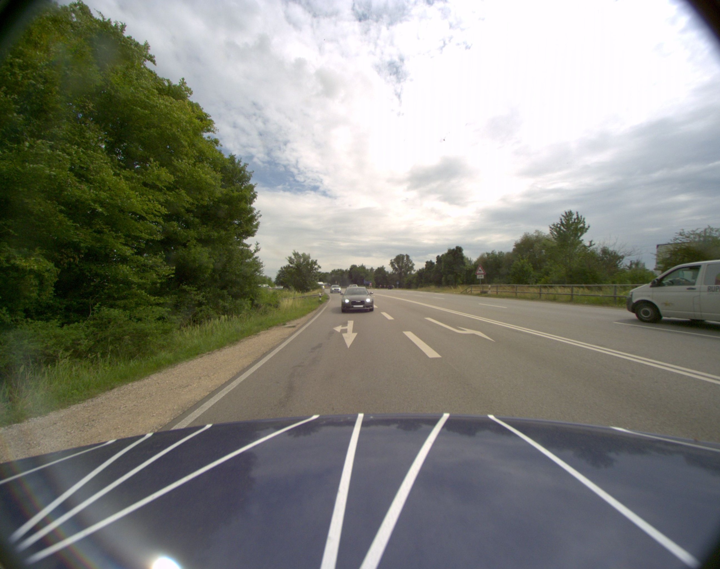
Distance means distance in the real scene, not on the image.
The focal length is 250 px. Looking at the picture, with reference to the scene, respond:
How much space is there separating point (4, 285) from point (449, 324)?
1181 cm

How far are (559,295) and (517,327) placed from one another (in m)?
11.4

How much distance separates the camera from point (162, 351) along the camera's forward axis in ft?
21.0

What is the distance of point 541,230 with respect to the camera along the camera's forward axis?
44.2m

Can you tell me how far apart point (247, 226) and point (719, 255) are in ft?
92.2

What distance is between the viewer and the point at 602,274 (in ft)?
80.4

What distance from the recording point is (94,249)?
6593 millimetres

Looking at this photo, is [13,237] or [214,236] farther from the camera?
[214,236]

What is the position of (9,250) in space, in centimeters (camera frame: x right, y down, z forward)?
(-747, -78, 537)

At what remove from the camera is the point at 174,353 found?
6.75 meters

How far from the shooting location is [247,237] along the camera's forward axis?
47.7 feet

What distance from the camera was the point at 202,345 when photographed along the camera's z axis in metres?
7.50

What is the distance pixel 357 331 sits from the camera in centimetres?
919

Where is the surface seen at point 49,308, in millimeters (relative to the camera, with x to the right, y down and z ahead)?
(-7948, 540, 6431)

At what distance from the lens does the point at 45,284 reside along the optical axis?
5380mm

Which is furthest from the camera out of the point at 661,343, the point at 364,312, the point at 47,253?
the point at 364,312

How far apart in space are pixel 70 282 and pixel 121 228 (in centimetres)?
307

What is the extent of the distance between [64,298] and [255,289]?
6133 mm

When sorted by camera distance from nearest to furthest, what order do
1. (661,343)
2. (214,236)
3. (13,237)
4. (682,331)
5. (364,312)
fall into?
(13,237), (661,343), (682,331), (214,236), (364,312)

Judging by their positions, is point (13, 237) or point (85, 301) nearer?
point (13, 237)

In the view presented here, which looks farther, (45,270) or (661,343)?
(661,343)

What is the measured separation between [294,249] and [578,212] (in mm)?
38103

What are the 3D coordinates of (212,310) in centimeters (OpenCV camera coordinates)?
(-644, 101, 1092)
